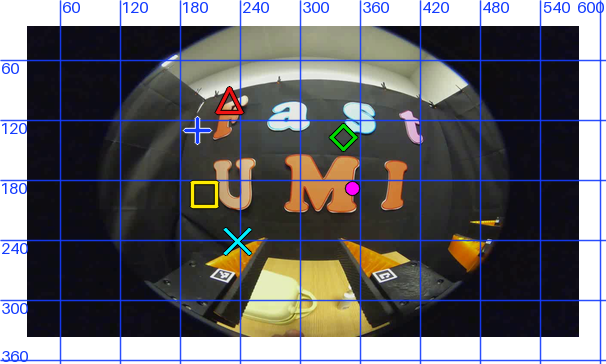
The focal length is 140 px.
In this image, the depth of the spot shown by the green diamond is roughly 73.5 centimetres.
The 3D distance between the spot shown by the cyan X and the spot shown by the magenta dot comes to 84.3 centimetres.
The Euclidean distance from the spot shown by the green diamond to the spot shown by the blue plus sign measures 110.9 centimetres.
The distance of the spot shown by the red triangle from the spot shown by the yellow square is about 84.8 centimetres.
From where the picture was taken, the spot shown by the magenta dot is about 70.5 centimetres away.
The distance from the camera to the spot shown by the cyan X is 81.0 centimetres.
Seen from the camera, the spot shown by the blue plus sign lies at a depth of 80.5 centimetres.
